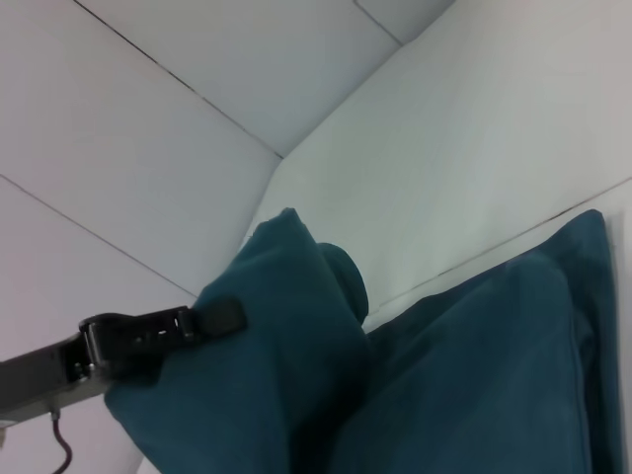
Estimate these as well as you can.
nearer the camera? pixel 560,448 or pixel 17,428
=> Pixel 560,448.
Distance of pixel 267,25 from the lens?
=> About 42.8 in.
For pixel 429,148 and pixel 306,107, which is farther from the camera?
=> Pixel 306,107 is deeper.
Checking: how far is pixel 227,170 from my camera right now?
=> 48.6 in.
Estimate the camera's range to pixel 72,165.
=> Close to 40.9 in.
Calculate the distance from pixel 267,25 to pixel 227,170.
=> 11.9 in
